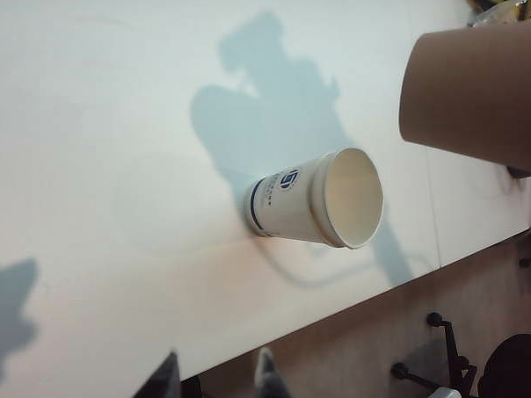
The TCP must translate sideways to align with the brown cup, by 9.8 cm to the right.
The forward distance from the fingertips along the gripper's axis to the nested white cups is 18.2 cm.
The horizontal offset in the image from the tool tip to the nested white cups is 4.9 cm to the right.
